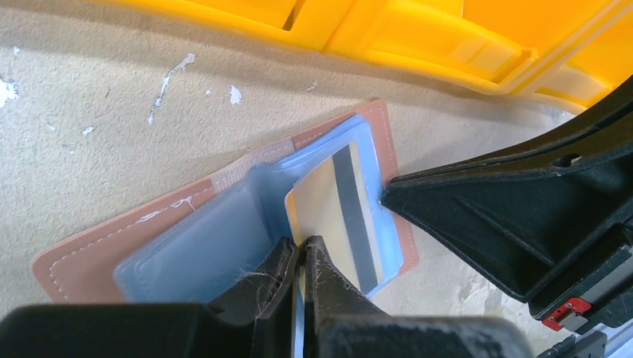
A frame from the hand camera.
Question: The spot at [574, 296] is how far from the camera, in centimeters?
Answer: Somewhere near 13.2 cm.

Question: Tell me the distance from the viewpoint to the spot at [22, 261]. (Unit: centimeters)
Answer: About 11.1 cm from the camera.

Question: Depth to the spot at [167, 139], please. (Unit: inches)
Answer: Maybe 5.1 in.

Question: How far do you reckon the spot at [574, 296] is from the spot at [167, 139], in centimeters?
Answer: Roughly 16.9 cm in a straight line.

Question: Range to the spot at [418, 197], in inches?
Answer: Roughly 6.6 in from the viewpoint.

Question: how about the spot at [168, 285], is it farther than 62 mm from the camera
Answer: yes

